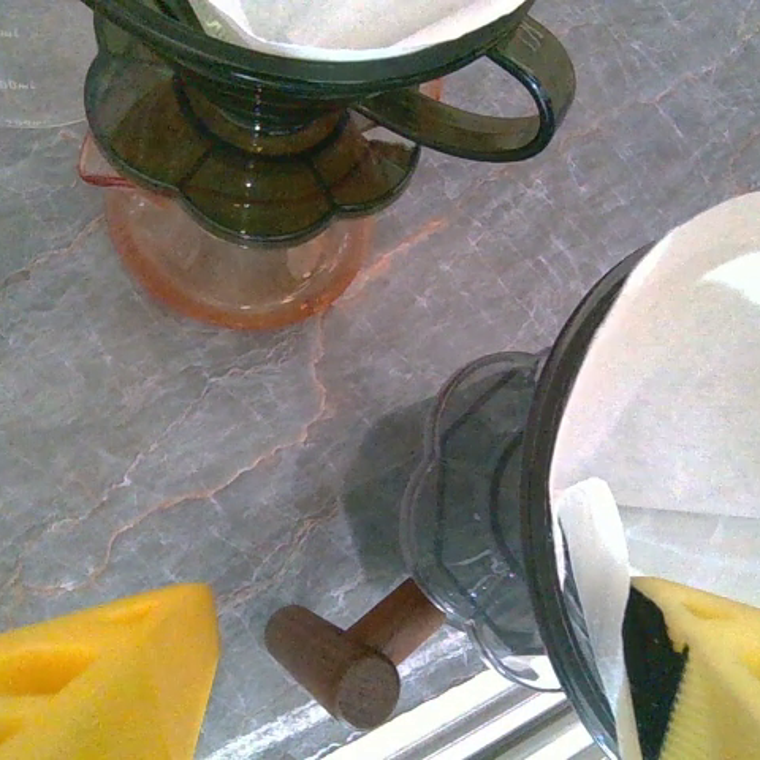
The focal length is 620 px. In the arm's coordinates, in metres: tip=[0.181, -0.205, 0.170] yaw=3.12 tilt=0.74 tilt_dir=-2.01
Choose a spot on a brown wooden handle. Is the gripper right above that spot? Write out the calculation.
Brown wooden handle: at (344, 657)
Where the gripper would land: (279, 553)
Offset right in the image ≈ 0.007 m
Offset up in the image ≈ -0.022 m
Image right, in the arm's axes = (cos(yaw), sin(yaw)) = (cos(3.12), sin(3.12)) = (-1.000, 0.022)
Image up, in the arm's axes = (-sin(yaw), cos(yaw)) = (-0.022, -1.000)
Move = offset right × image right + offset up × image up = 0.007 × (-1.000, 0.022) + (-0.022) × (-0.022, -1.000) = (-0.007, 0.022) m
New position = tip + move = (0.181, -0.205) + (-0.007, 0.022) = (0.174, -0.183) m
Length of the move = √((-0.007)² + 0.022²) = 0.023 m
Lined up (within 0.02 m)? 0.023 ≥ 0.02, so no
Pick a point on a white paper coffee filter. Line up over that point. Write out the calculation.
White paper coffee filter: at (732, 396)
Where the gripper would land: (279, 553)
Offset right in the image ≈ 0.065 m
Offset up in the image ≈ 0.036 m
Image right, in the arm's axes = (cos(yaw), sin(yaw)) = (cos(3.12), sin(3.12)) = (-1.000, 0.022)
Image up, in the arm's axes = (-sin(yaw), cos(yaw)) = (-0.022, -1.000)
Move = offset right × image right + offset up × image up = 0.065 × (-1.000, 0.022) + 0.036 × (-0.022, -1.000) = (-0.066, -0.035) m
New position = tip + move = (0.181, -0.205) + (-0.066, -0.035) = (0.115, -0.240) m
Length of the move = √((-0.066)² + (-0.035)²) = 0.075 m
Already lined up (within 0.02 m)? 0.075 ≥ 0.02, so no
